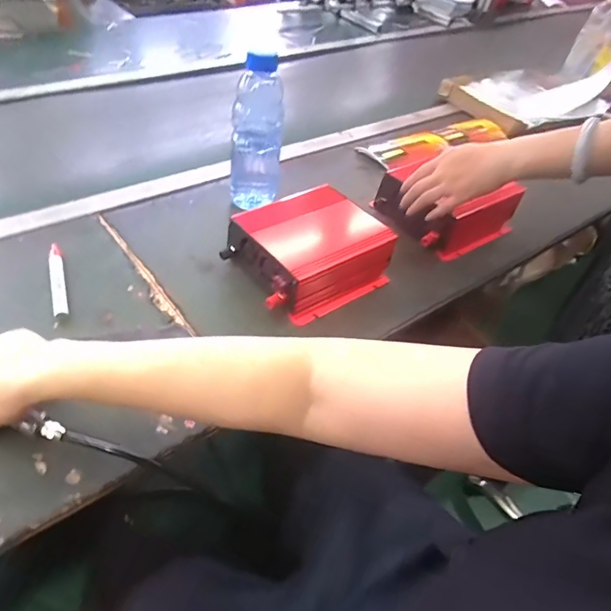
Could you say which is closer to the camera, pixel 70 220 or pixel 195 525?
pixel 70 220

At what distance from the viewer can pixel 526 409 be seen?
0.787 feet

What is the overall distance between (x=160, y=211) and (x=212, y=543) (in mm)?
804

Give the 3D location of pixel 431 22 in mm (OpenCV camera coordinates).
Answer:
(359, -825, 1435)

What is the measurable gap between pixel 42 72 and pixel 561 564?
1.220 meters

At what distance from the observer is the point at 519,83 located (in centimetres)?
117.2

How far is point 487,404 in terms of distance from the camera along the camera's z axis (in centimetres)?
25.1

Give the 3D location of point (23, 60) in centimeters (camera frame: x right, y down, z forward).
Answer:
(-63.4, -54.4, 98.0)

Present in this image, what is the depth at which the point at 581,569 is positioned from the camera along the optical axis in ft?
0.668

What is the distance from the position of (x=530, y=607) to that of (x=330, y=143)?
0.824 metres

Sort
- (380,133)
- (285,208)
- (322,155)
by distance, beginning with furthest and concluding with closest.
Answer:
(380,133) > (322,155) > (285,208)

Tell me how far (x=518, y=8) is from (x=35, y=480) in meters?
1.950

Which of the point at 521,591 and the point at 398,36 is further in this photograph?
the point at 398,36

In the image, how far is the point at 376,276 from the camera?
0.602 m

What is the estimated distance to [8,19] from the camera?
40.11 inches

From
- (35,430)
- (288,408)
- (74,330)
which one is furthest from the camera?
(74,330)

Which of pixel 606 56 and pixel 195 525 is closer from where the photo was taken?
pixel 195 525

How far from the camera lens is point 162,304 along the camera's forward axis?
1.726 ft

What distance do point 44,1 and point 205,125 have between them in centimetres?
57.4

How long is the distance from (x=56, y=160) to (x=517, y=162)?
2.696 feet

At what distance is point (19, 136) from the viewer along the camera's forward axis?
836mm

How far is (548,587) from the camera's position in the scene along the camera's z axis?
216 mm

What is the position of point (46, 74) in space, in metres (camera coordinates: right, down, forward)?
(-0.579, -0.510, 0.979)
